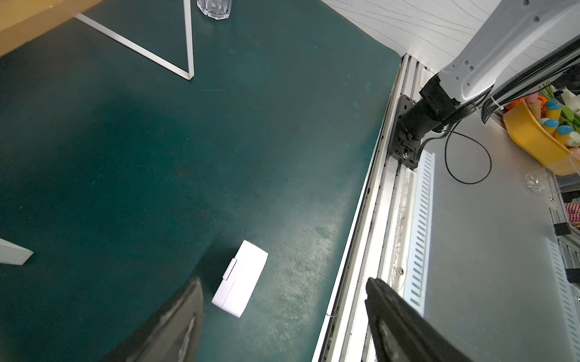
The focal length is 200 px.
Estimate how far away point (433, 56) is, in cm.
59.2
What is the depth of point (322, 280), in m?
0.28
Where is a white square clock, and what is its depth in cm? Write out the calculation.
Location: (241, 281)
Edges: (225, 271), (255, 285)
Apparent size = sqrt((255 - 225)^2 + (285 - 271)^2) = 33 px
Physical size: about 3.2 cm
Distance = focal length * physical size / apparent size = 200 * 3.2 / 33 = 19.4 cm
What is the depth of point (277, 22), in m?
0.47
